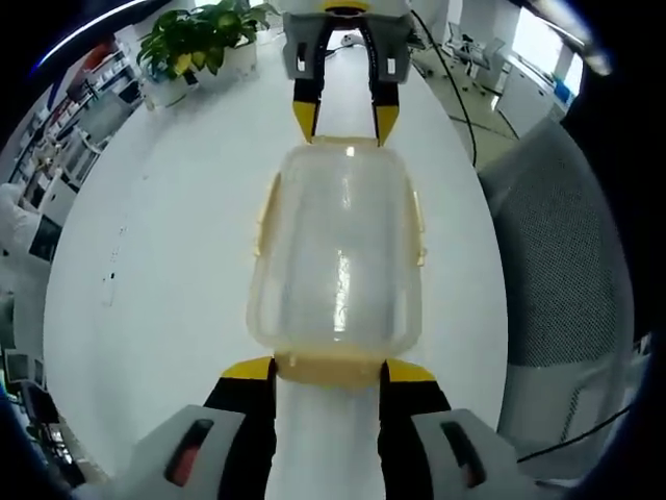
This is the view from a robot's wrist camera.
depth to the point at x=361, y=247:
7.2 in.
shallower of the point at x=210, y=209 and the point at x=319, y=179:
The point at x=319, y=179.
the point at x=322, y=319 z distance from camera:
6.4 in.
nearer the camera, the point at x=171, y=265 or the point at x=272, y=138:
The point at x=171, y=265.
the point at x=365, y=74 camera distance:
16.1 in.
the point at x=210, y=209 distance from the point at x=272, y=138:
6.1 in.
